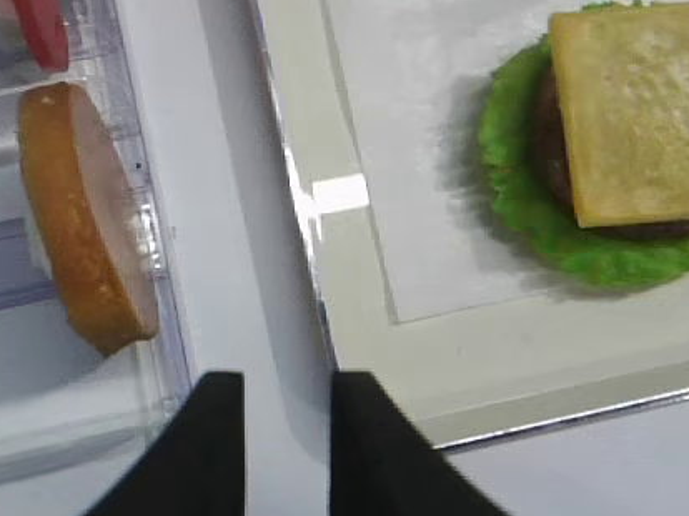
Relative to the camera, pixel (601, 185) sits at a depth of 31.1 cm.
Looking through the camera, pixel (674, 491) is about 35.2 cm away.
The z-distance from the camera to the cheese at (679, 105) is 31.6 cm.
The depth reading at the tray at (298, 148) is 34.4 cm.
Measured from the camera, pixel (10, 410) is 32.4 cm away.
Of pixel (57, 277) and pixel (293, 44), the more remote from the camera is pixel (293, 44).
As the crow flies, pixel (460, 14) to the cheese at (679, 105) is 9.9 cm.
